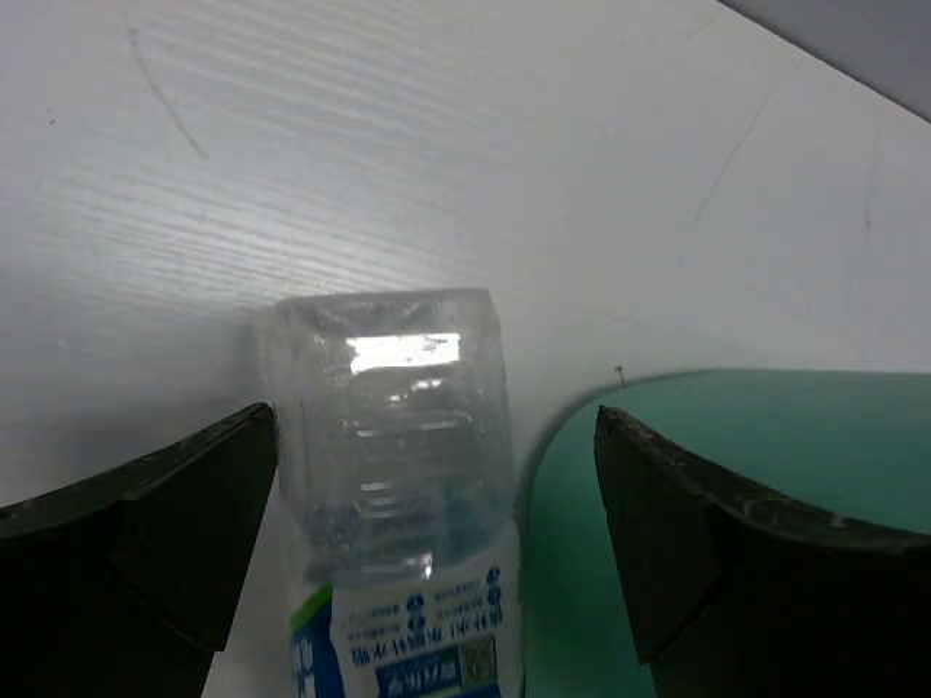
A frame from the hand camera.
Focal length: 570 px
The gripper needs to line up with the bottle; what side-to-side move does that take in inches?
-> 0.1 in to the right
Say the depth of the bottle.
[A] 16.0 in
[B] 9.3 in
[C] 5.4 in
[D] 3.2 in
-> [C] 5.4 in
